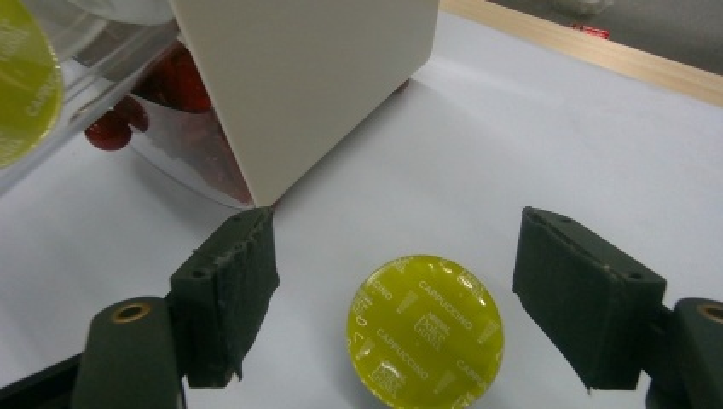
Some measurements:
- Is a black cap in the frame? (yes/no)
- No
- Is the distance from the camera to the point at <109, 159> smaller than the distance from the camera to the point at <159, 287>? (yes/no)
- No
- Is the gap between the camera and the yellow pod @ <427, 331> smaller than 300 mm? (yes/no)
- Yes
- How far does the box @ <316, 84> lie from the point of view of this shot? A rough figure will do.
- 161 mm
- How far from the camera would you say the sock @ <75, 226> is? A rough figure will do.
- I can't spot any sock.
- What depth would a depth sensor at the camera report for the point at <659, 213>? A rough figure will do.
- 195 mm
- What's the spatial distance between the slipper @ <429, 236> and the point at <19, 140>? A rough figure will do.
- This photo doesn't show any slipper.
